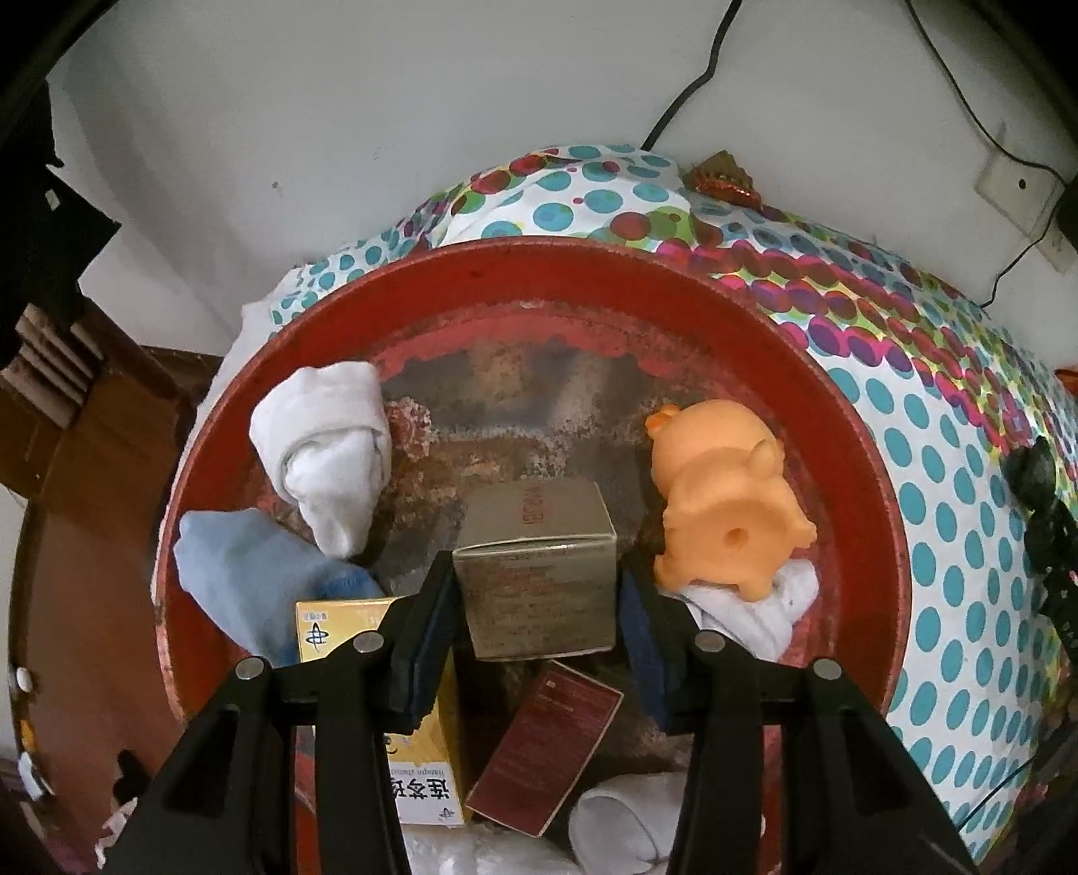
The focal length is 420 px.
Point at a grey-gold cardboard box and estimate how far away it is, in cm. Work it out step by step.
Position in the image: (537, 545)
Endpoints: (457, 574), (616, 562)
Apparent size = √((616 - 457)² + (574 - 562)²) = 159 px
True size ≈ 4.1 cm
Depth = focal length · true size / apparent size = 420 · 4.1 / 159 = 10.8 cm
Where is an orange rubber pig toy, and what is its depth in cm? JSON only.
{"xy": [735, 521], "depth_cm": 10.9}
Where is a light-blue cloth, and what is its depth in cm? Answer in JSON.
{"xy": [244, 569], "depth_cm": 12.3}
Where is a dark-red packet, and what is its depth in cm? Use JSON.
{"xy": [563, 718], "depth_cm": 11.2}
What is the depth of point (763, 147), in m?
0.23
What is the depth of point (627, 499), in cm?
17.2
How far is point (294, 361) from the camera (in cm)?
18.6
